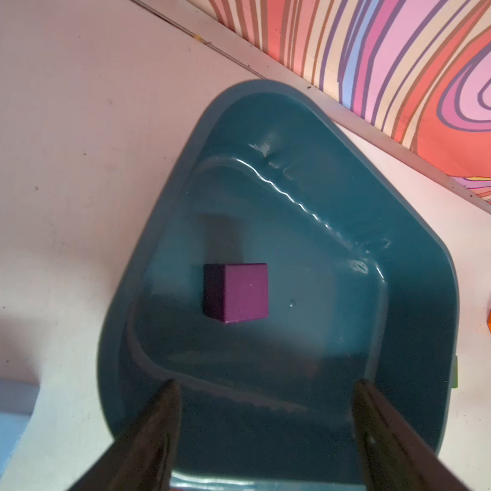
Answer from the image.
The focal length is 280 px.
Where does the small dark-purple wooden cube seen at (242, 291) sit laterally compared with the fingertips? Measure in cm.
left 1.3 cm
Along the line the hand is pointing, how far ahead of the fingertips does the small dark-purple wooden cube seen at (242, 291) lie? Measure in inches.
around 2.5 in
